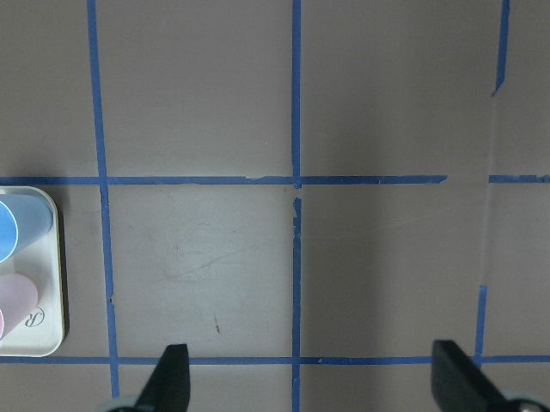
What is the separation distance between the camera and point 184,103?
48.5cm

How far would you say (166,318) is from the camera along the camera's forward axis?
1.722 ft

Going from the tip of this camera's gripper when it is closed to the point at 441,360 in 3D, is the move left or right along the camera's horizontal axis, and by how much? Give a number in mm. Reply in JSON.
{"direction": "right", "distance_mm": 44}

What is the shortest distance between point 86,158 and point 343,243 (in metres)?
0.339

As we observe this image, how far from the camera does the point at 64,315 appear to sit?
1.719ft

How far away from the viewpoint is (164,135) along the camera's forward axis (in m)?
0.491

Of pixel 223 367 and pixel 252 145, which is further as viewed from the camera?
pixel 223 367

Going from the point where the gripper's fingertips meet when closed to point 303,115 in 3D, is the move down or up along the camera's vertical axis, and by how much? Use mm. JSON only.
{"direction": "up", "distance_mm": 170}

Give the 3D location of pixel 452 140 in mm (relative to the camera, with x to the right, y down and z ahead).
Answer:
(215, -83, 491)

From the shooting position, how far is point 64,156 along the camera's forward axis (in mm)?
495

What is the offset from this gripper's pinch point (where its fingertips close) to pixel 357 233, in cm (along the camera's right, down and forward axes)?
(9.0, -2.5, 34.7)

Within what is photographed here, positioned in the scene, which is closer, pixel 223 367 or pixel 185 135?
pixel 185 135

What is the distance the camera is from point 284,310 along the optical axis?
52.2 cm

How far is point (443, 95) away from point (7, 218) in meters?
0.527

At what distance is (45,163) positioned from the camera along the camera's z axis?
496mm

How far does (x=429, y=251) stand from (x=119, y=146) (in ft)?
1.352

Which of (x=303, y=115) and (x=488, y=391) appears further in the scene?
(x=303, y=115)

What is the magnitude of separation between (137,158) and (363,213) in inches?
11.49

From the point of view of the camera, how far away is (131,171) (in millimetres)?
497

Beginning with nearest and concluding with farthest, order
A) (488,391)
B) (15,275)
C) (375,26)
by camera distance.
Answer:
(488,391) → (375,26) → (15,275)

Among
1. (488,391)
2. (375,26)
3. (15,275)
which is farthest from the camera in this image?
(15,275)

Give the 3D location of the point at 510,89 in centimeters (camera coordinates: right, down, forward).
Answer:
(28.3, -14.3, 48.2)

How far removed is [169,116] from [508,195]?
0.433 meters

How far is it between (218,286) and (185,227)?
0.088 m

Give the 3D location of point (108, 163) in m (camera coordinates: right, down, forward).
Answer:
(-0.210, -0.055, 0.496)

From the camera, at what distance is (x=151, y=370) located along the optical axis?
53.5 cm

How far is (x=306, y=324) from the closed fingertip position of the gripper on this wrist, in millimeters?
378
